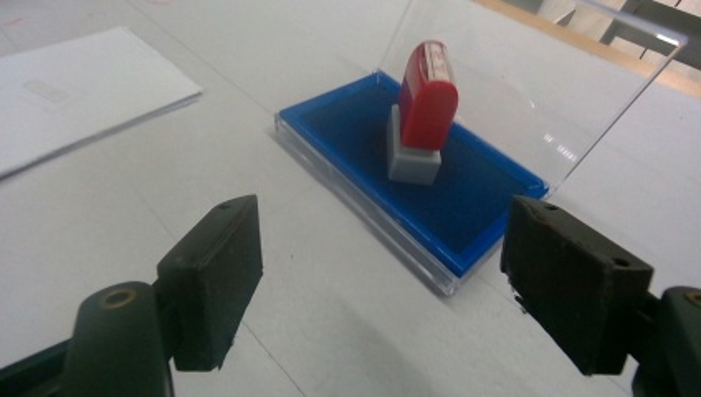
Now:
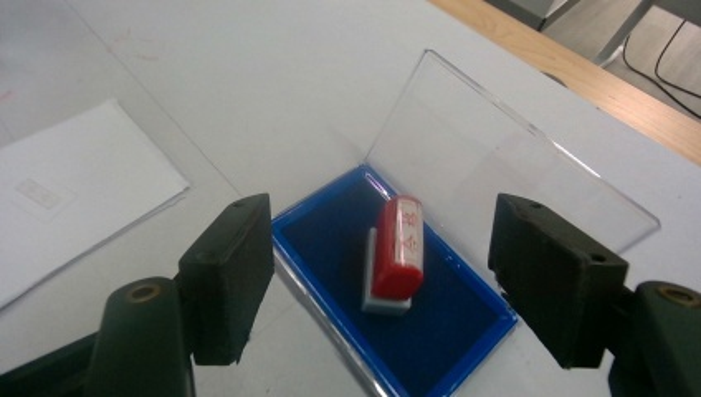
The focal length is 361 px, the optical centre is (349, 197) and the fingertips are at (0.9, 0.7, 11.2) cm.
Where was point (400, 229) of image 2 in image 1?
[431, 59]
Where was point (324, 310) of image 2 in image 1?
[352, 179]
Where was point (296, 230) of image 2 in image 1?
[316, 117]
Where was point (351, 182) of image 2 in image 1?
[365, 86]
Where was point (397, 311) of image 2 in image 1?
[427, 173]
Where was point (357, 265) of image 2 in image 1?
[380, 144]
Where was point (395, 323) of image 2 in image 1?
[425, 190]
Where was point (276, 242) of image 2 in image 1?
[298, 124]
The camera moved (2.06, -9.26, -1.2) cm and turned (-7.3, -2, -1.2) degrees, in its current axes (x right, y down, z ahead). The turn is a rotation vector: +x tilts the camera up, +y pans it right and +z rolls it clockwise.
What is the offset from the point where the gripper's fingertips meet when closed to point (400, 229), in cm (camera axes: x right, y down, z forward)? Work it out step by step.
In image 1: (431, 59)
Lens distortion: small
Corrected for the turn = (431, 59) rotated by (7.3, 2, 1.2) degrees = (453, 4)
Disparity in y = 4 − 229 = -225 px
Pixels from centre = 4 − 197 = -193 px
Depth = (focal length × move down − pixels from centre × move ahead) ÷ disparity = (361 × (-9.26) − (-193) × (-1.2)) ÷ (-225) = (-3342.86 − 231.6) ÷ (-225) = -3574.46 ÷ (-225) = 15.9 cm
Right of the camera = (x − centre x) × depth ÷ focal length = (400 − 349) × 15.9 ÷ 361 = 2.2 cm
Down from the camera = (y − centre y) × depth ÷ focal length = (229 − 197) × 15.9 ÷ 361 = 1.4 cm
From the fingertips = (right, down, depth) − fingertips = (2.2, 1.4, 15.9) − (0.9, 0.7, 11.2) = (1.3, 0.7, 4.7) cm
If I closed now, would that point be between the fingertips? no
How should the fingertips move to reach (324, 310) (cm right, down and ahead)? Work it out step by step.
In image 1: (352, 179)
Lens distortion: small
Corrected for the turn = (352, 179) rotated by (7.3, 2, 1.2) degrees = (366, 133)
Disparity in y = 133 − 310 = -177 px
Pixels from centre = 133 − 197 = -64 px
Depth = (focal length × move down − pixels from centre × move ahead) ÷ disparity = (361 × (-9.26) − (-64) × (-1.2)) ÷ (-177) = (-3342.86 − 76.8) ÷ (-177) = -3419.66 ÷ (-177) = 19.3 cm
Right of the camera = (x − centre x) × depth ÷ focal length = (324 − 349) × 19.3 ÷ 361 = -1.3 cm
Down from the camera = (y − centre y) × depth ÷ focal length = (310 − 197) × 19.3 ÷ 361 = 6.0 cm
From the fingertips = (right, down, depth) − fingertips = (-1.3, 6.0, 19.3) − (0.9, 0.7, 11.2) = (-2.2, 5.3, 8.1) cm
If I closed now, would that point be between the fingertips? no
